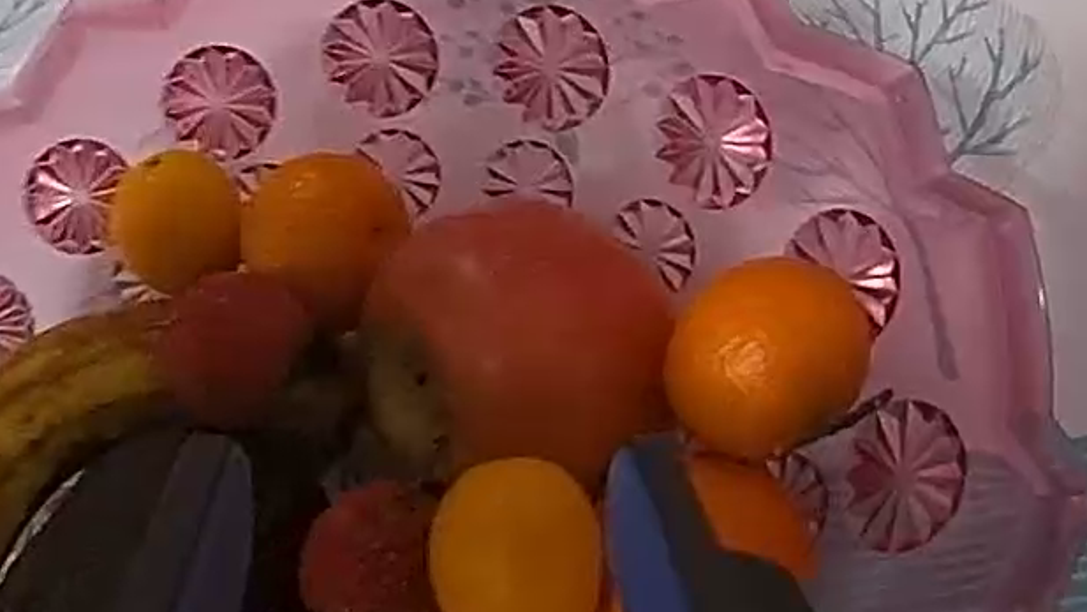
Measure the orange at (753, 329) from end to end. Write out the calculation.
Actual size ≈ 3.5 cm
Edge pixels: (724, 270), (808, 438)
Apparent size = √((808 − 724)² + (438 − 270)²) = 188 px
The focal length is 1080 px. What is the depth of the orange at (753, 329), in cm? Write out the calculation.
Distance from the camera = focal length × actual size ÷ apparent size = 1080 × 3.5 ÷ 188 = 20.1 cm
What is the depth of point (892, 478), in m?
0.190
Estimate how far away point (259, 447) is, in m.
0.220
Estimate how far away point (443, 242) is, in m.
0.218
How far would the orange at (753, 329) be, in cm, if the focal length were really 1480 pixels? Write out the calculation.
Distance from the camera = focal length × actual size ÷ apparent size = 1480 × 3.5 ÷ 188 = 27.6 cm
